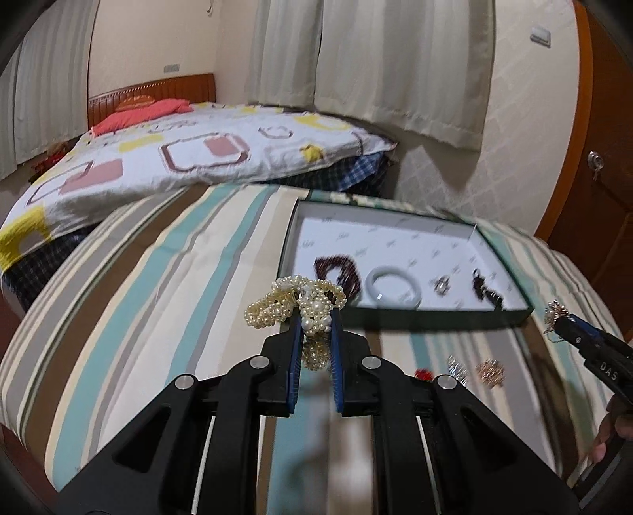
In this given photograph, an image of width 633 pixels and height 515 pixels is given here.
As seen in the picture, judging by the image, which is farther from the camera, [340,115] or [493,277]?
[340,115]

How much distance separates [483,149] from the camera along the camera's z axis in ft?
2.313

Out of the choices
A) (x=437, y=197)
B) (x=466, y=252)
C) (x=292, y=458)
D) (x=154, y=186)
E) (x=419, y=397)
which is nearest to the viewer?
(x=419, y=397)

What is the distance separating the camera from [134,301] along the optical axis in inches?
8.62

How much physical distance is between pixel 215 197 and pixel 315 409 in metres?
0.410

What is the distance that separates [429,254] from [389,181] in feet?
2.799

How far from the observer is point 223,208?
1.299ft

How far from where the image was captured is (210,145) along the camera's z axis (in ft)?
2.045

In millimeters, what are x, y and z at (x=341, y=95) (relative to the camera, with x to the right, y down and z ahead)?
(118, -759, 979)

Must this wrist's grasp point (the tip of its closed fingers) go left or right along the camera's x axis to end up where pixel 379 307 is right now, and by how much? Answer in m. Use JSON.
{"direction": "right", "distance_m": 0.057}

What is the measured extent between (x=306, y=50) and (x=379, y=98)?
1.865ft

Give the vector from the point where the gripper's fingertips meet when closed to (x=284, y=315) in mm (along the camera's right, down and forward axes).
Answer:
(-17, -1, 1)

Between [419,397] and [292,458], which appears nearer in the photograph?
[419,397]

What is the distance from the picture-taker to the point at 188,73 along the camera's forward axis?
1735 millimetres

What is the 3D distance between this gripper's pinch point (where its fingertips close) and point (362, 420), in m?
0.107

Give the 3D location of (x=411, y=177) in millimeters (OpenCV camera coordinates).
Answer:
(428, -349, 1004)

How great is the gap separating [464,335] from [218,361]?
258 mm

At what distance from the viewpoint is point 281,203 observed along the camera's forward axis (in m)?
0.423

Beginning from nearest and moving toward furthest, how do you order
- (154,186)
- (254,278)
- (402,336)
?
(402,336), (254,278), (154,186)

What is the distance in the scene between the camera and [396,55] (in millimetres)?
682

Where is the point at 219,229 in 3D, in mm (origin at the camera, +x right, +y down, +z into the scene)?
(-145, -39, 343)

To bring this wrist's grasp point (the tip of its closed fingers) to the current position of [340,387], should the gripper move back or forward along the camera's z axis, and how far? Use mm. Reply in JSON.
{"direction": "back", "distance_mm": 63}

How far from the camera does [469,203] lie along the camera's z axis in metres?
0.844

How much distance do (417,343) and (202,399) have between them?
8.55 inches

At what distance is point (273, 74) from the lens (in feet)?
3.781

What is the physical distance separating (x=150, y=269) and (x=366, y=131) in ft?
3.315
